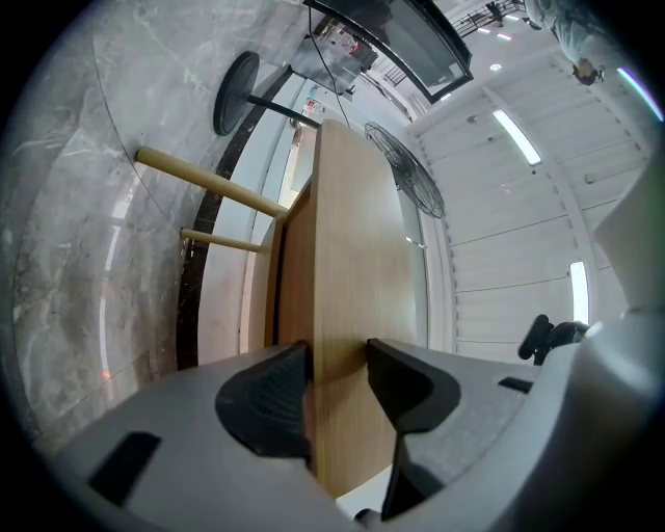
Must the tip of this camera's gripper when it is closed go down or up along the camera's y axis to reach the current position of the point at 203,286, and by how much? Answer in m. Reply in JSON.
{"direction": "down", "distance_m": 0.049}

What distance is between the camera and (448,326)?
1814 mm

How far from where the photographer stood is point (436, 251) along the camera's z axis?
2080 mm

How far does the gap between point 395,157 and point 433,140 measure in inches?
121.49

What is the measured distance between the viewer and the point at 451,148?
85.06 inches

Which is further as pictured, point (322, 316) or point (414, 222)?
point (414, 222)

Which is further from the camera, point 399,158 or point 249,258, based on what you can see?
point 399,158

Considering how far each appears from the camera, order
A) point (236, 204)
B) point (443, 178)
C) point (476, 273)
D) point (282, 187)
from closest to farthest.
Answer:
point (236, 204) → point (282, 187) → point (476, 273) → point (443, 178)

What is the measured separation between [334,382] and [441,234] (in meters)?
2.705

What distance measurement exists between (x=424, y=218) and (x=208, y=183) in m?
2.743

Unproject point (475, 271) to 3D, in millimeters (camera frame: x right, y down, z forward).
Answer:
(2033, 129, 1785)

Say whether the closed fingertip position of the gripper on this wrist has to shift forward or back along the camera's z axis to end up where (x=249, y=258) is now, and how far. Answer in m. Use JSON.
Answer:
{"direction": "forward", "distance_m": 0.587}

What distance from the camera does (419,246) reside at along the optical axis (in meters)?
2.157

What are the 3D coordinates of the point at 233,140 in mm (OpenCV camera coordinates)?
(-632, -773, 737)

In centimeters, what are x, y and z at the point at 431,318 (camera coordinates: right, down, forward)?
(138.3, 78.6, 192.1)

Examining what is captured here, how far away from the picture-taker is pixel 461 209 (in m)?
2.034

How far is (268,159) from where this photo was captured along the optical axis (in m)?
0.864

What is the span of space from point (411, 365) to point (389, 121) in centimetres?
399.7

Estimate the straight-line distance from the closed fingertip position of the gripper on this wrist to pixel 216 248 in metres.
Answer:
0.759

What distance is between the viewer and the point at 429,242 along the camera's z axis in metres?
2.179

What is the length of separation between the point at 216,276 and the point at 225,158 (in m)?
0.688

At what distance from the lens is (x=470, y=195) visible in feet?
6.276

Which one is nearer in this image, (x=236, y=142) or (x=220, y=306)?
(x=220, y=306)

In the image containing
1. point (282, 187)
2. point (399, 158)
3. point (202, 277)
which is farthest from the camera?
point (282, 187)

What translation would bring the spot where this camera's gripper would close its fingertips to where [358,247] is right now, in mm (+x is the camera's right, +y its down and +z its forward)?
(12, -65, 12)

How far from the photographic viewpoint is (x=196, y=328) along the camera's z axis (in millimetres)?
510

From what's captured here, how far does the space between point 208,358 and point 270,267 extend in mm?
639
